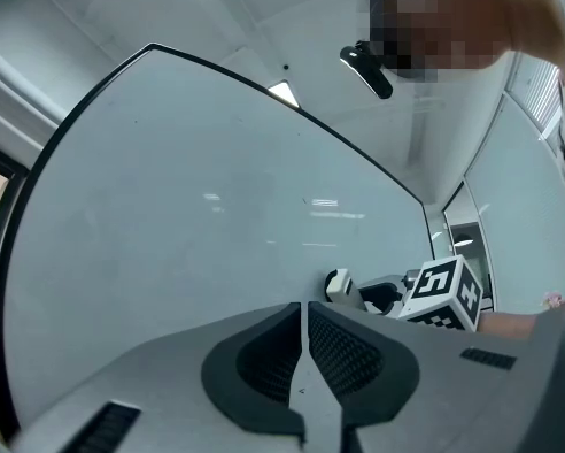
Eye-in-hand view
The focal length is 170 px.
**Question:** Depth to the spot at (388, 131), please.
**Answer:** 205.2 cm

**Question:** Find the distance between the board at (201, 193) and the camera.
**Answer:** 22.5 cm

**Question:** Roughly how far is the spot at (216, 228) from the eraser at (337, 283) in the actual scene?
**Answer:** 19.3 cm

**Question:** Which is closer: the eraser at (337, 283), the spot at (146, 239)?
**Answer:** The spot at (146, 239)

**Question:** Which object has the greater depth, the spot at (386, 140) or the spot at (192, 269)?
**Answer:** The spot at (386, 140)

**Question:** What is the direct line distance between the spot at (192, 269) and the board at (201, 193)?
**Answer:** 9.9 cm

